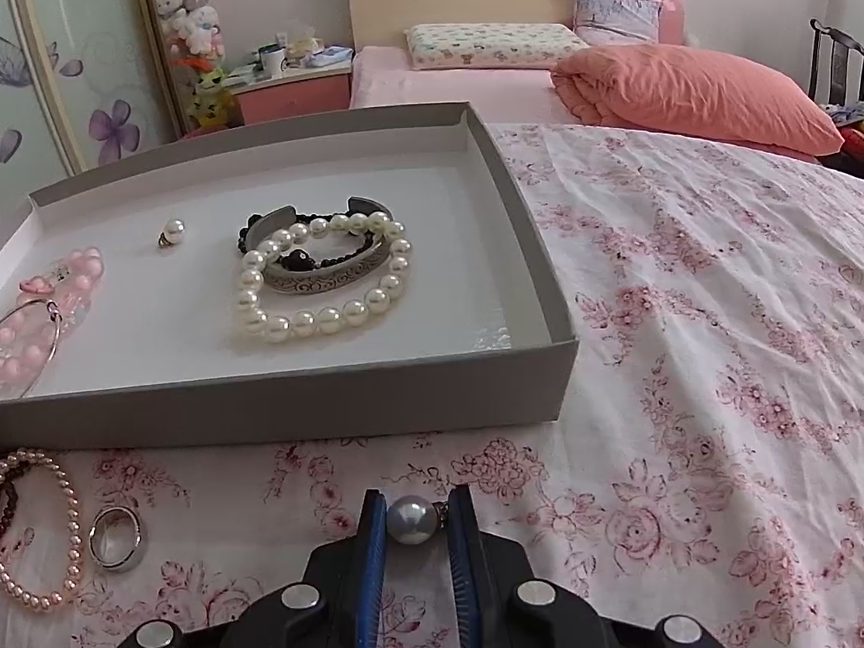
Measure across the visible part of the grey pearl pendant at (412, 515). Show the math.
True size ≈ 1.3 cm
Opposite edges: (412, 496), (412, 545)
Apparent size = 545 − 496 = 49 px
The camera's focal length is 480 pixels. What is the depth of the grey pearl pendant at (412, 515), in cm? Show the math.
Distance = focal length × true size ÷ apparent size = 480 × 1.3 ÷ 49 = 12.7 cm
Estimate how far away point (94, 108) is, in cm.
118.0
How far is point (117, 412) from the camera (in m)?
0.125
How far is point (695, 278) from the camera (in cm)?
18.8
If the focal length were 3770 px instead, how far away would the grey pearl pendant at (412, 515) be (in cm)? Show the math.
Distance = focal length × true size ÷ apparent size = 3770 × 1.3 ÷ 49 = 100.0 cm
